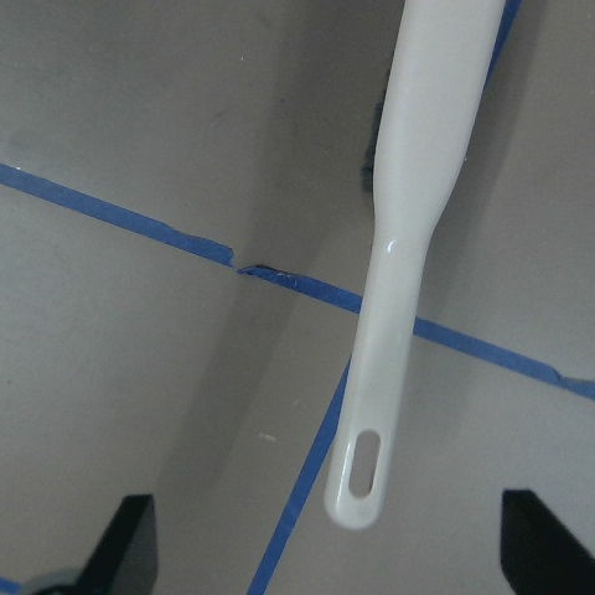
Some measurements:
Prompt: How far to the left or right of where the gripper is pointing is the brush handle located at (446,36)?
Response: Right 0.053 m.

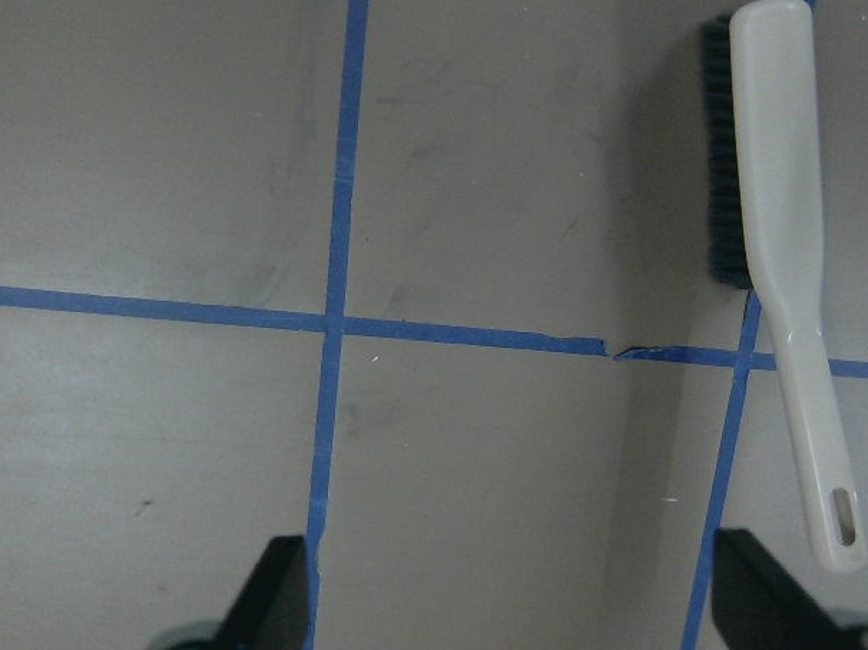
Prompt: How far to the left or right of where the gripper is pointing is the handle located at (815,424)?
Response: Right 0.157 m.

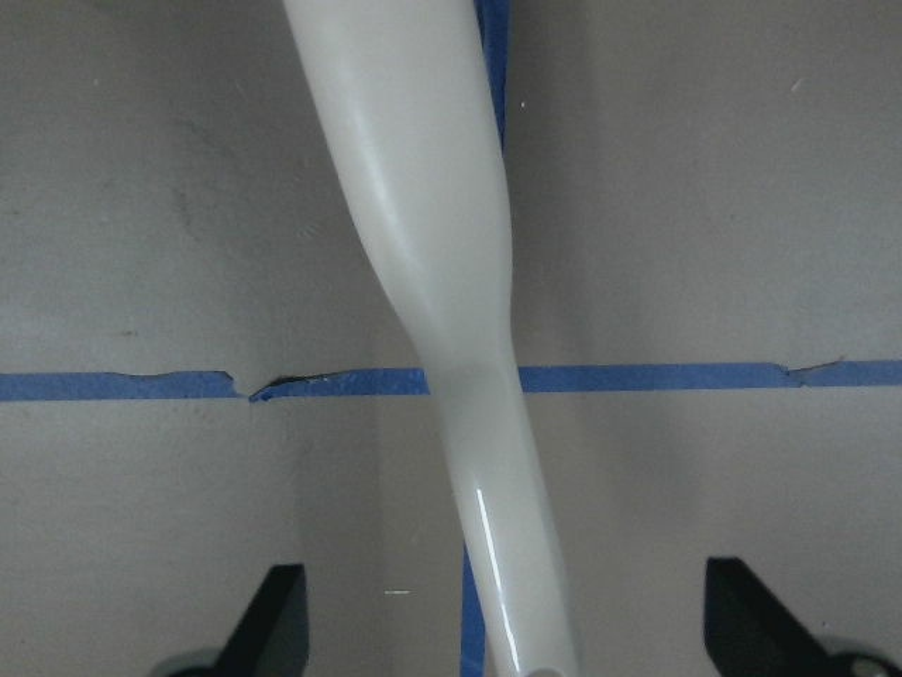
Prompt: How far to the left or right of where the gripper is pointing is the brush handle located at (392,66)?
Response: Left 0.025 m.

